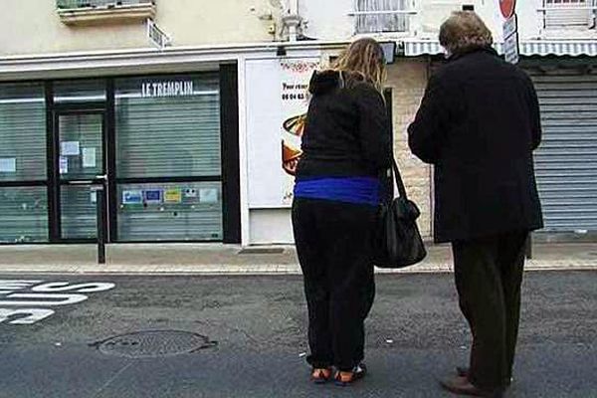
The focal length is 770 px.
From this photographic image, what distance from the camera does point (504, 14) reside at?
10070mm

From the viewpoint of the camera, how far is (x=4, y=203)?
531 inches

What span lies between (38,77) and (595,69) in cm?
925

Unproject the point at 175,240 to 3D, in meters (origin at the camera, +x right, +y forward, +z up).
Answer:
(-2.08, 13.07, -0.70)

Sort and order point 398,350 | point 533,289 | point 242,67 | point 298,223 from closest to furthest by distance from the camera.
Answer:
1. point 298,223
2. point 398,350
3. point 533,289
4. point 242,67

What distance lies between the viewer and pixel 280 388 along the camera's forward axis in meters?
4.60

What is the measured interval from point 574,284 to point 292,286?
3.06 m

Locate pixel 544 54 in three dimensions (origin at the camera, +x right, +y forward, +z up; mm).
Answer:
(3750, 11734, 2204)

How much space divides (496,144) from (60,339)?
3730 millimetres

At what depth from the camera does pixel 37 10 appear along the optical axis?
42.1 feet

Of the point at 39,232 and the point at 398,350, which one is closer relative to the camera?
the point at 398,350

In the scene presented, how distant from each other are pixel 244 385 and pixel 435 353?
1.45 meters

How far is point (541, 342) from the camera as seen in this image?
18.5ft

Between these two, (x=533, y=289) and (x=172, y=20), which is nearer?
(x=533, y=289)

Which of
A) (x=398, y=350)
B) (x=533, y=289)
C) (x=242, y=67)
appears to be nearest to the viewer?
(x=398, y=350)

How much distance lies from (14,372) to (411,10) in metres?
9.14

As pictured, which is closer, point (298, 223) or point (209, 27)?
point (298, 223)

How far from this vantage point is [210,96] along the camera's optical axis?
12.9 m

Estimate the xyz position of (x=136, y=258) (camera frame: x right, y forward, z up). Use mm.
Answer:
(-2370, 11297, -868)

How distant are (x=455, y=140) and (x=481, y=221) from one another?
0.46 m

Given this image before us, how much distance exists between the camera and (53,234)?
13.3 metres

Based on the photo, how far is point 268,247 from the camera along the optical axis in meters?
12.4

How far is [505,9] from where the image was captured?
32.8ft
